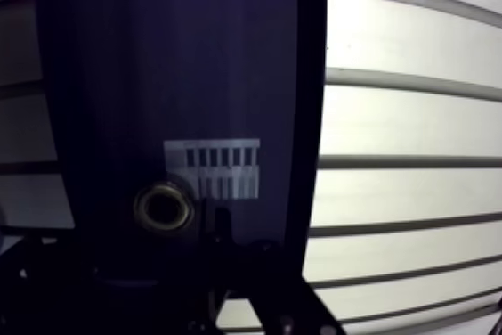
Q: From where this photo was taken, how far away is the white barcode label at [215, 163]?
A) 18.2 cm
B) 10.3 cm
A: A) 18.2 cm
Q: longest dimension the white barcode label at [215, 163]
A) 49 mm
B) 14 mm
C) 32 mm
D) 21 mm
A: A) 49 mm
